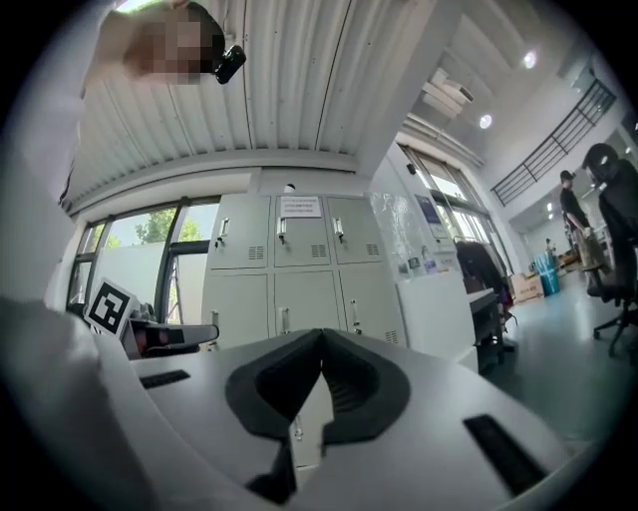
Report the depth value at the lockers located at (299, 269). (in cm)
66.4 centimetres.
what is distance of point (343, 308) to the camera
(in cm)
63.0 centimetres.
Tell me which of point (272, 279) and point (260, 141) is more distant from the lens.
Point (260, 141).
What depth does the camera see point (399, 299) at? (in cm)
71.5 centimetres.
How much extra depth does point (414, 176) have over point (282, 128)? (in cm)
73.3 centimetres.
